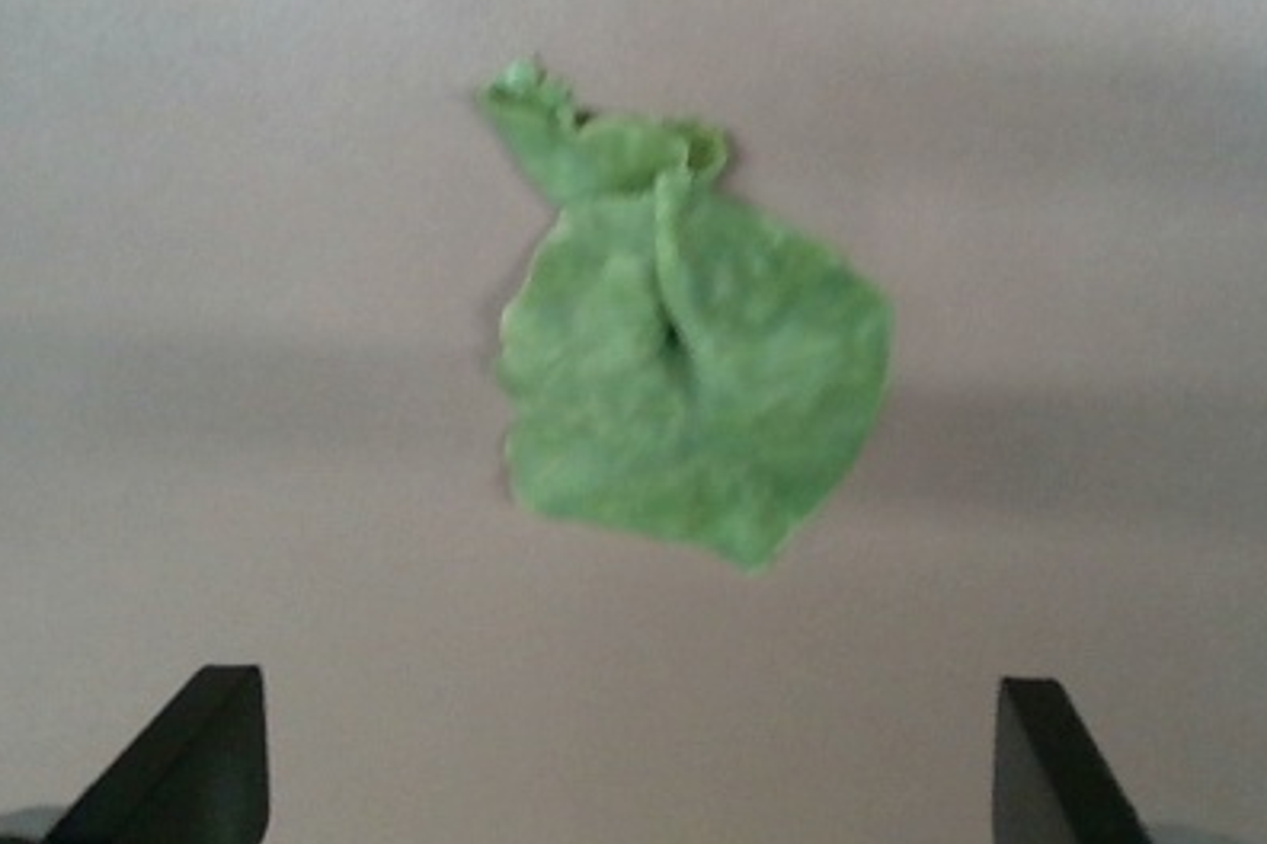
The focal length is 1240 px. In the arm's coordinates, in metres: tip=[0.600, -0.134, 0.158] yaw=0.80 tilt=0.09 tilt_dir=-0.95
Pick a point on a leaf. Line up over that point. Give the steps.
Leaf: at (689, 369)
Going straight down, the gripper lands at: (680, 403)
Offset right in the image ≈ 0.003 m
Offset up in the image ≈ 0.010 m
Image right, in the arm's axes = (cos(yaw), sin(yaw)) = (cos(0.80), sin(0.80)) = (0.697, 0.717)
Image up, in the arm's axes = (-sin(yaw), cos(yaw)) = (-0.717, 0.697)
Move = offset right × image right + offset up × image up = 0.003 × (0.697, 0.717) + 0.010 × (-0.717, 0.697) = (-0.005, 0.009) m
Goal = tip + move = (0.600, -0.134) + (-0.005, 0.009) = (0.595, -0.125) m
Distance to move = √((-0.005)² + 0.009²) = 0.010 m
Lined up to begin with (within 0.02 m)? 0.010 < 0.02, so yes
